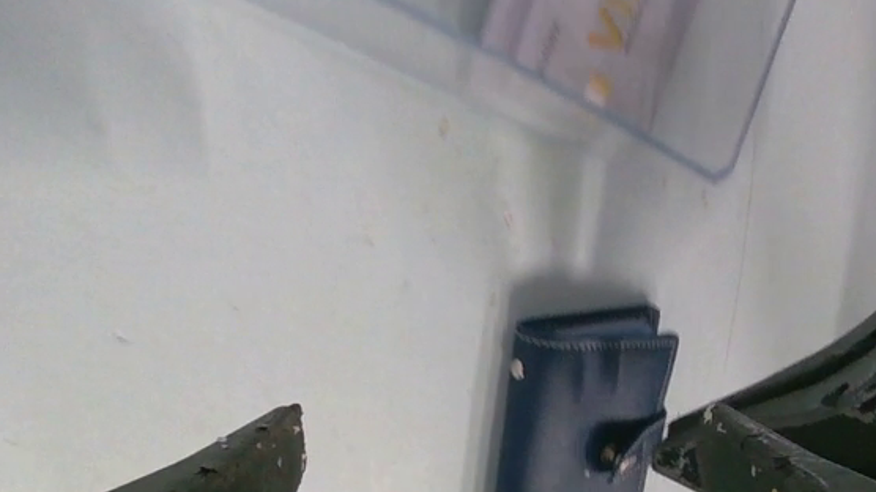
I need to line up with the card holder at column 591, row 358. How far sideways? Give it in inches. 1.3 to the right
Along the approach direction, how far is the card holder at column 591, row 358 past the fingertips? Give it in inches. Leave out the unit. 3.0
